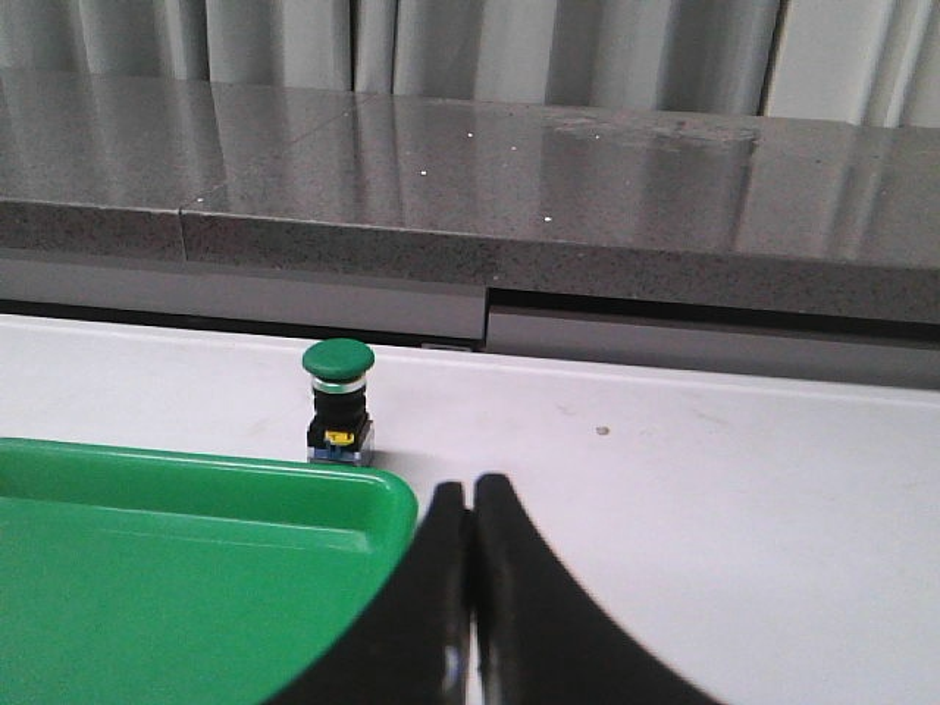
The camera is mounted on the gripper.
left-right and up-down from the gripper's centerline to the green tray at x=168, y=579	Left by 14.2 centimetres and down by 15.4 centimetres
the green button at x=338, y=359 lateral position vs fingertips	Left by 7.2 centimetres
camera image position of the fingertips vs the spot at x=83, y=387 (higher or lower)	Lower
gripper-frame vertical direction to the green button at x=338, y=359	Down
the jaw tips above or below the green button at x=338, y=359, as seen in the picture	Below
